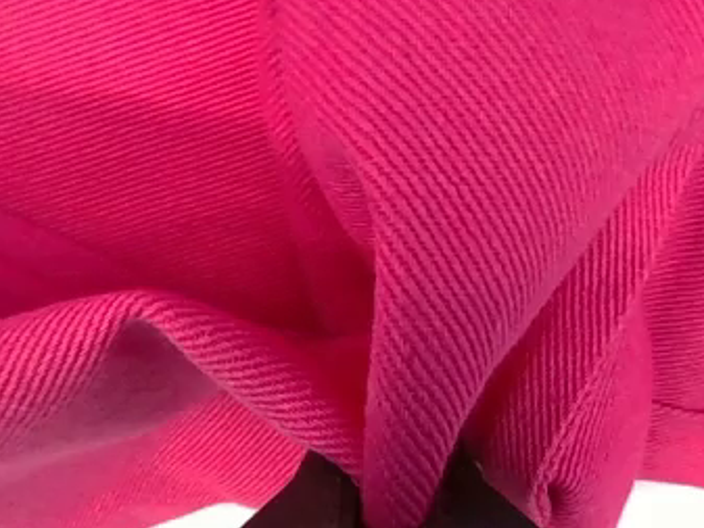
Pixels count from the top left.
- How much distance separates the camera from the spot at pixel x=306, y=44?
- Approx. 0.110 meters.
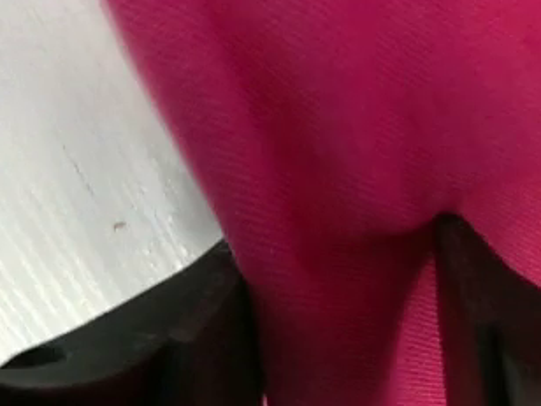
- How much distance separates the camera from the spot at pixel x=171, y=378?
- Approx. 0.078 meters.
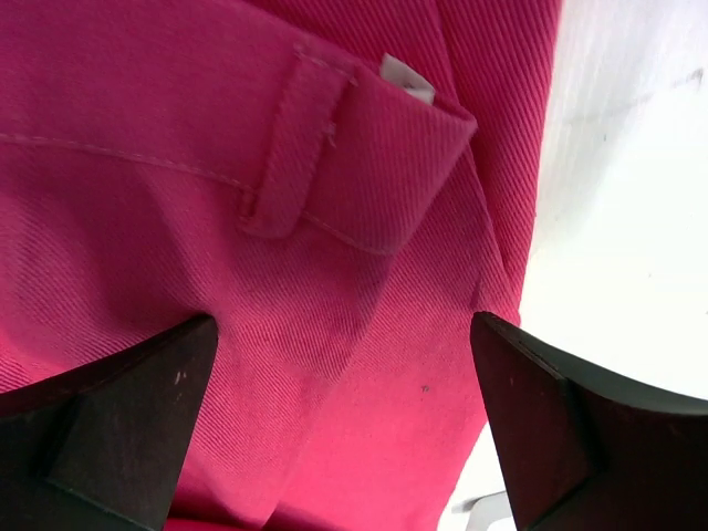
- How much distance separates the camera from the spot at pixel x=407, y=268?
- Approx. 0.143 meters.
